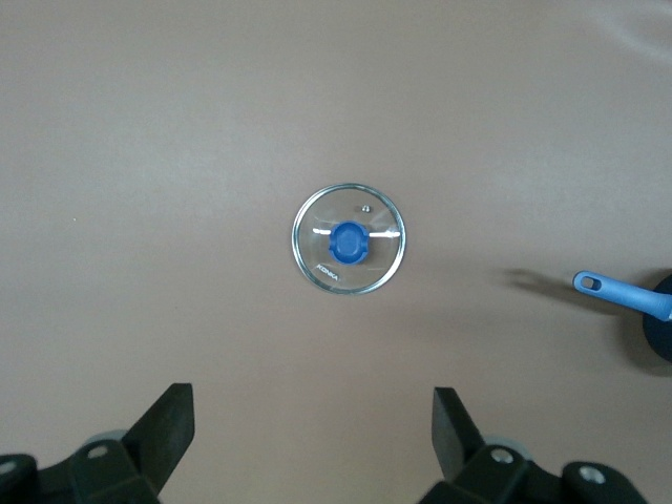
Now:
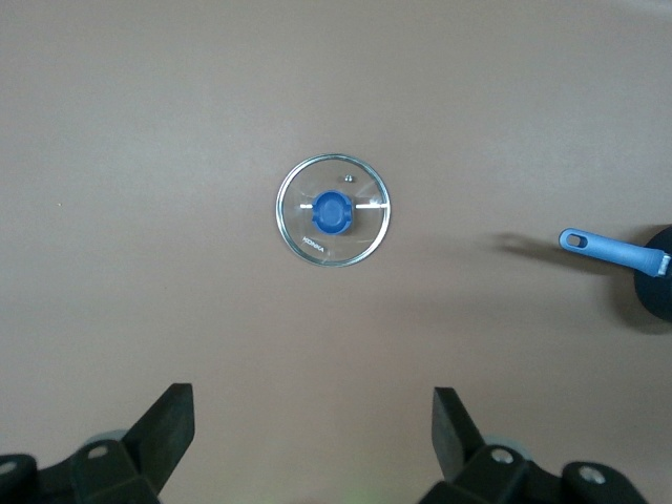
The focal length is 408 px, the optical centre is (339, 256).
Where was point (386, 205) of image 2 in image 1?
[401, 236]
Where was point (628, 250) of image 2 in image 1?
[640, 295]
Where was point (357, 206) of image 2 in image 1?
[371, 234]
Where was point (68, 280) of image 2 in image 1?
[78, 295]
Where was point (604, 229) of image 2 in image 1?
[614, 270]
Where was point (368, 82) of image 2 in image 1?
[389, 115]
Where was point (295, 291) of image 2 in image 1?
[306, 317]
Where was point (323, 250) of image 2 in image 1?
[337, 278]
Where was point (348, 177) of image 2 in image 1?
[365, 208]
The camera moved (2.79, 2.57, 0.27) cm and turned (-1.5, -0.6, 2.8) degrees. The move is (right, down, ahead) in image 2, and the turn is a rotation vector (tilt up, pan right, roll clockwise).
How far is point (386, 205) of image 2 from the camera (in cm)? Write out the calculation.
Match in image 1: (401, 236)
Lens distortion: small
With the camera's turn undone = (401, 236) rotated by (1.5, 0.6, -2.8) degrees = (404, 222)
Shift in x = 404 - 386 = 18 px
Pixels from centre = 404 - 339 = 65 px
Depth = (focal length * move right - pixels from centre * move ahead) / shift = (408 * 2.79 - 65 * 0.27) / 18 = (1138.32 - 17.55) / 18 = 1120.77 / 18 = 62.3 cm
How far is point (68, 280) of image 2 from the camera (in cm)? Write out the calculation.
Match in image 1: (78, 295)
Lens distortion: small
With the camera's turn undone = (78, 295) rotated by (1.5, 0.6, -2.8) degrees = (87, 297)
Shift in x = 87 - 68 = 19 px
Pixels from centre = 87 - 339 = -252 px
Depth = (focal length * move right - pixels from centre * move ahead) / shift = (408 * 2.79 - (-252) * 0.27) / 19 = (1138.32 - (-68.04)) / 19 = 1206.36 / 19 = 63.5 cm
